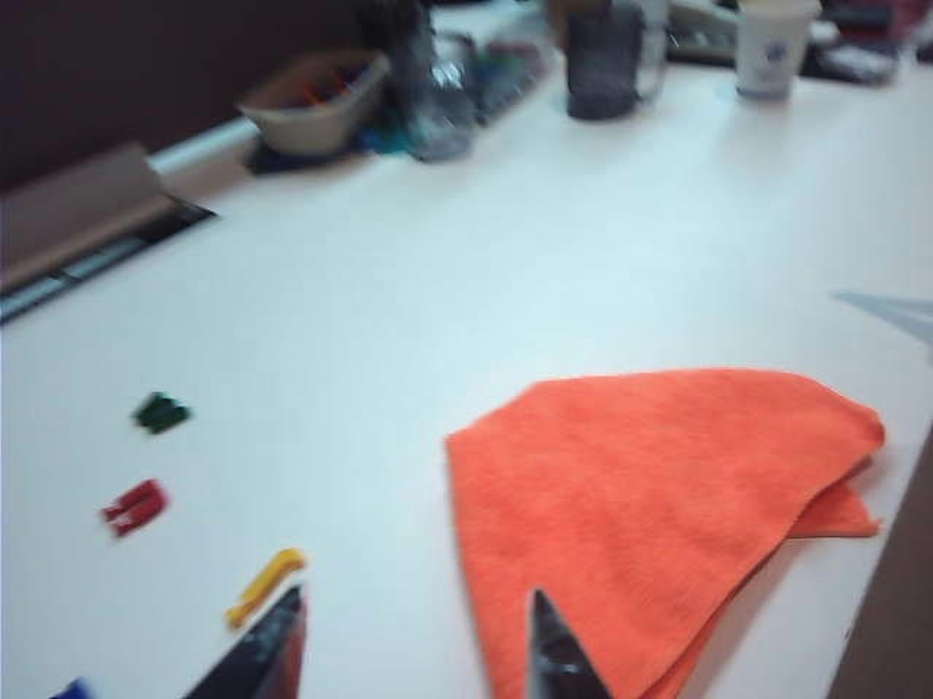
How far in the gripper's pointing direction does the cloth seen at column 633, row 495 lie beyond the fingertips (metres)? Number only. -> 0.174
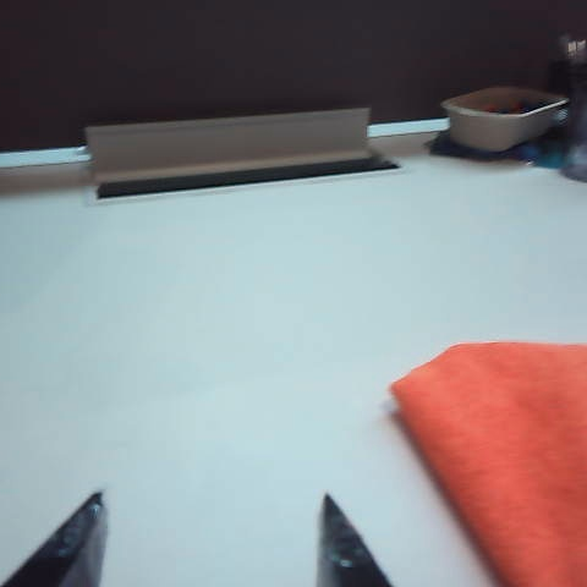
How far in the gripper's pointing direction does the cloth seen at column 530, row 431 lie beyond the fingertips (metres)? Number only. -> 0.153
